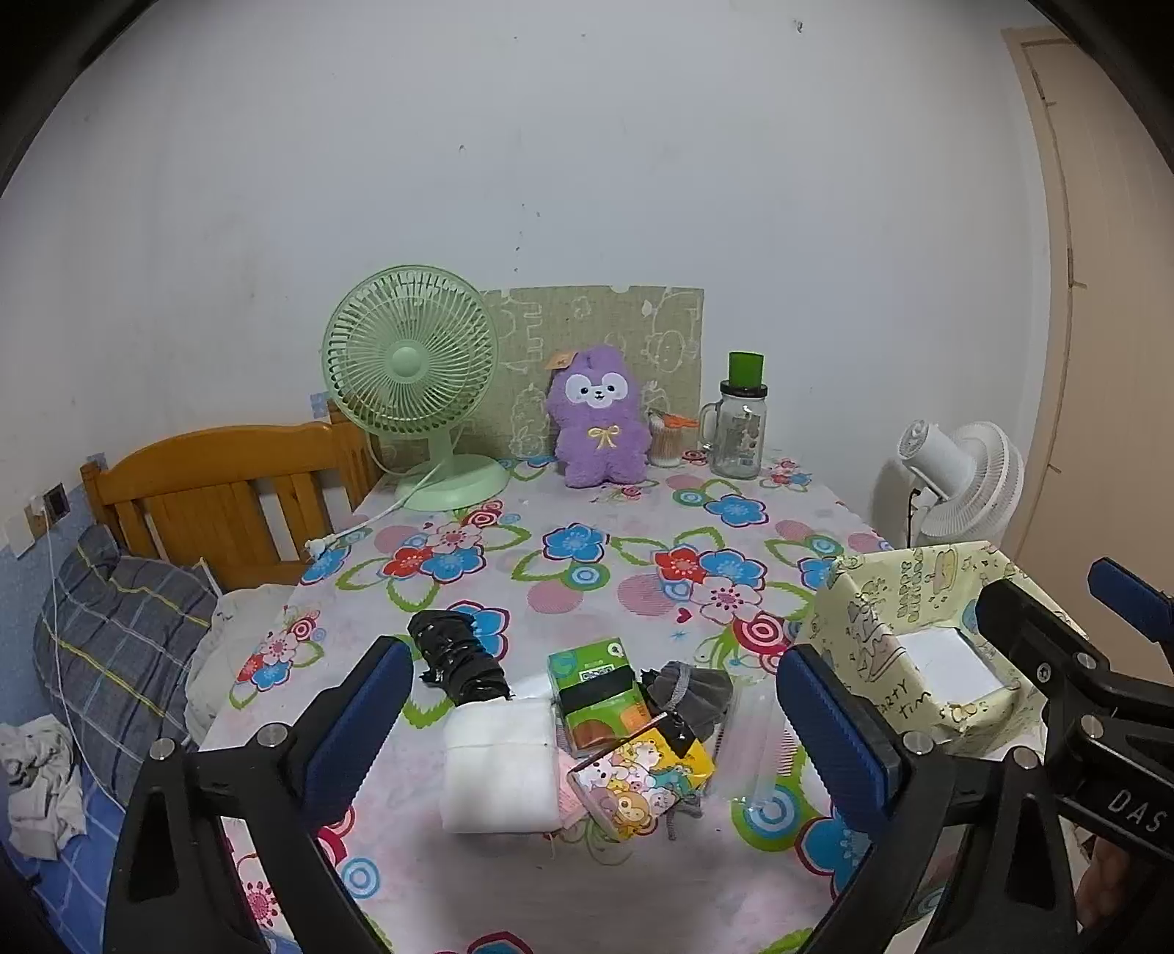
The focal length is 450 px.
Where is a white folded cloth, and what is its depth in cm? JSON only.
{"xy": [499, 764], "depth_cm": 23.3}
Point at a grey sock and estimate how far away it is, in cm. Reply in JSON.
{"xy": [686, 694], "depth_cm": 27.4}
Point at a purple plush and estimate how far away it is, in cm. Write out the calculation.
Location: (599, 418)
Edges: (553, 427), (643, 409)
Span in the image = sqrt((643 - 553)**2 + (427 - 409)**2) = 92 px
Actual span ~ 13.7 cm
Distance from the camera = focal length * actual span / span in the image = 450 * 13.7 / 92 = 67.0 cm
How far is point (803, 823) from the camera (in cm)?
20.8
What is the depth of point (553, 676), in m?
0.292
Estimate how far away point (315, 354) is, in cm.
64.7
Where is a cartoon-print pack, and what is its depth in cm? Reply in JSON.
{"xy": [646, 778], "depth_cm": 22.4}
